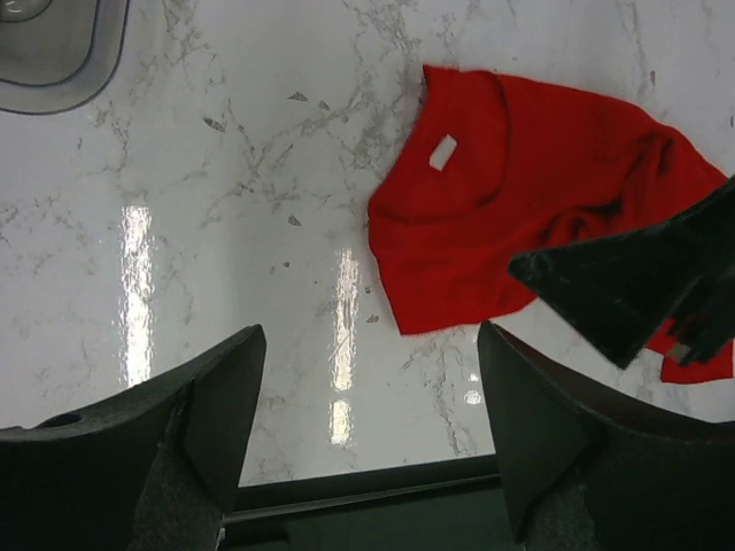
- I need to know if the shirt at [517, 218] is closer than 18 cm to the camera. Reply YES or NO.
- NO
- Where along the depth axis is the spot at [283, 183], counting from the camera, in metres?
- 0.337 m
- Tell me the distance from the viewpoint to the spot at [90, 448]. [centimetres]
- 5.8 cm
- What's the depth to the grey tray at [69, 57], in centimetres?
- 28.0 cm
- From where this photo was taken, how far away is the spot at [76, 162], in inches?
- 11.4 in
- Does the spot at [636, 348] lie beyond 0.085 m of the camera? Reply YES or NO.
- YES
